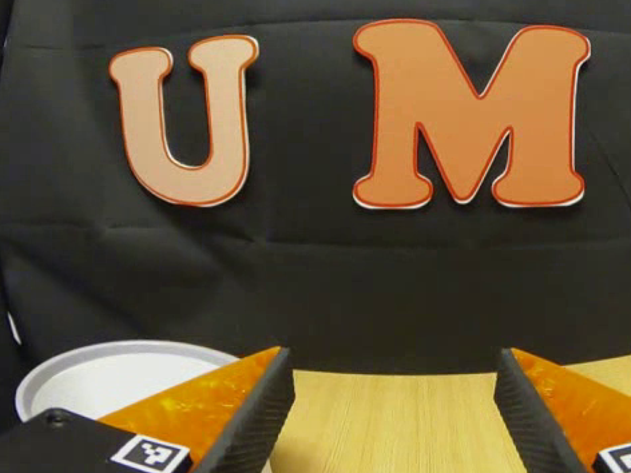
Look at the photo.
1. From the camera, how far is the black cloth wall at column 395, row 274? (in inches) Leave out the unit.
26.0
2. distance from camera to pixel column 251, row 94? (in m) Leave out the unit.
0.616
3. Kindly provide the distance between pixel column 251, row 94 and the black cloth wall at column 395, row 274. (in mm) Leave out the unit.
386
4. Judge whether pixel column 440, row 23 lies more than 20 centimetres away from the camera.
Yes
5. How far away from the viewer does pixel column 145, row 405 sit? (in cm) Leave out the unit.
11.6
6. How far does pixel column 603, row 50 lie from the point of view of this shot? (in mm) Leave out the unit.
460
